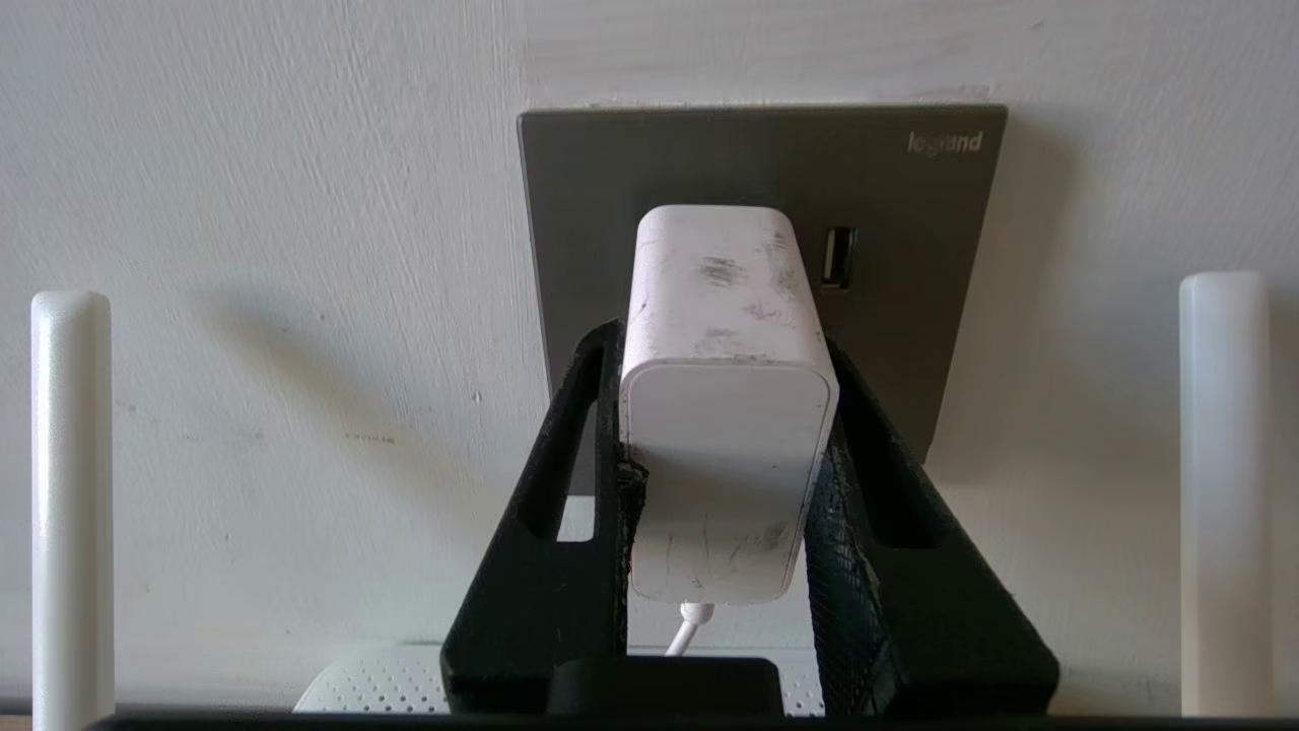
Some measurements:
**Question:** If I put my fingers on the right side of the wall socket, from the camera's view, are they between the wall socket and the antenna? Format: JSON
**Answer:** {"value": "no"}

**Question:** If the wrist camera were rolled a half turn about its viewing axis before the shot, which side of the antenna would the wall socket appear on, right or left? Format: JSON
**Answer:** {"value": "left"}

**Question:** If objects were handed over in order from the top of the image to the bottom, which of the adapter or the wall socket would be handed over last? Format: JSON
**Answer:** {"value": "the adapter"}

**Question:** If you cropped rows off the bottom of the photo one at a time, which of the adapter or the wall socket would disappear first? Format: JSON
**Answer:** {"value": "the adapter"}

